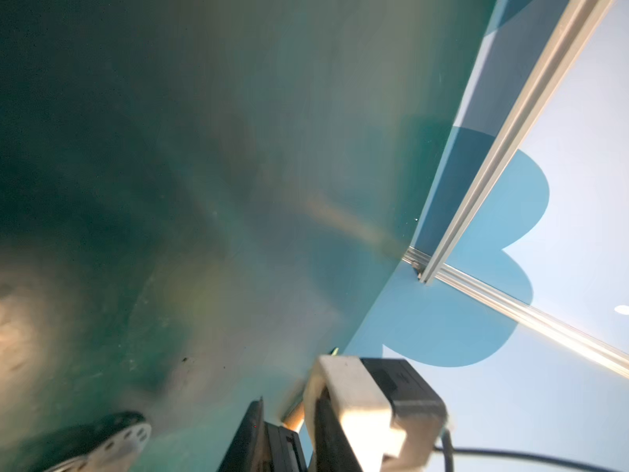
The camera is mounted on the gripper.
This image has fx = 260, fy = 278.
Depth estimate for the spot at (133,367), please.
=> 10.2 cm
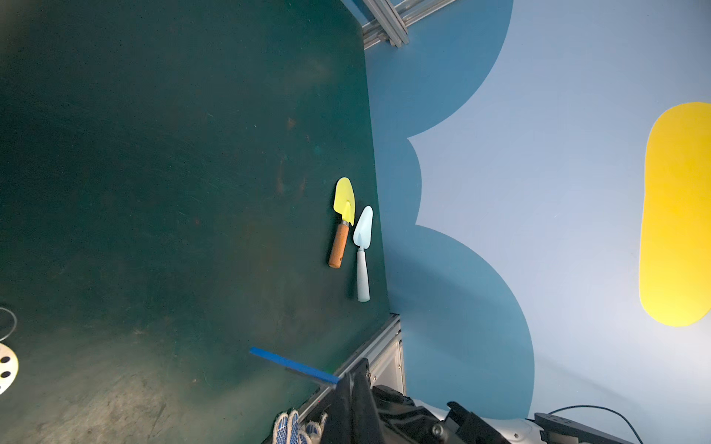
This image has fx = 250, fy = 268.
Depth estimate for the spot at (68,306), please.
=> 19.5 cm
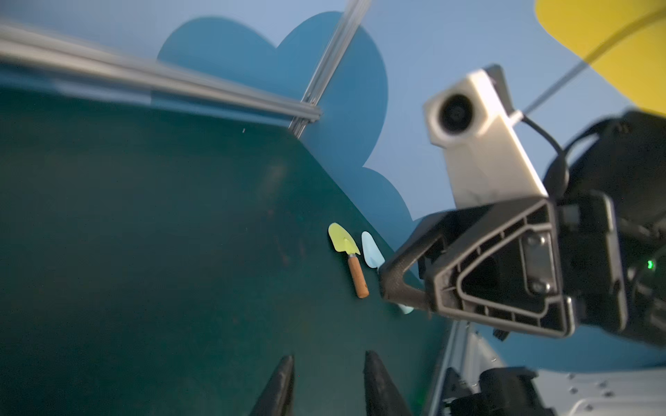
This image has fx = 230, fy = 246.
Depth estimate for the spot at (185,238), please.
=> 33.2 cm
